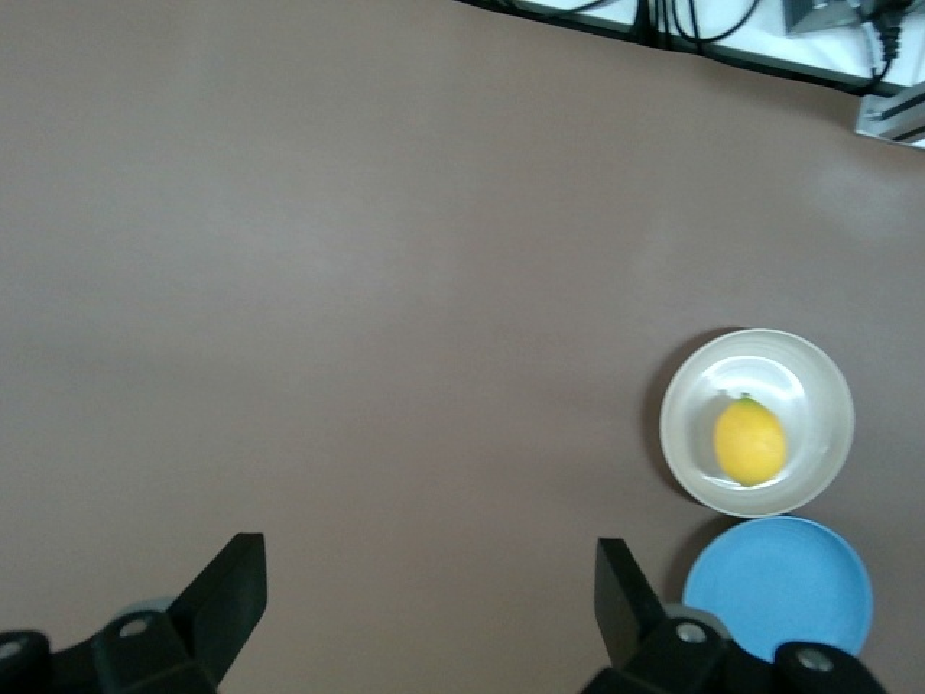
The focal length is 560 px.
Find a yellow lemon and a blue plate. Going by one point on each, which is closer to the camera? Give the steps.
Yellow lemon: at (750, 441), depth ≈ 53.3 cm
Blue plate: at (781, 587), depth ≈ 60.5 cm
Depths: 53.3 < 60.5
Closer: yellow lemon
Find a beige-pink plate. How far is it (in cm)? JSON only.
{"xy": [691, 398], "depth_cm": 58.6}
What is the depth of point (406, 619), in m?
0.614
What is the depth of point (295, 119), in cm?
58.4
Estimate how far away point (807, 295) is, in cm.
59.1
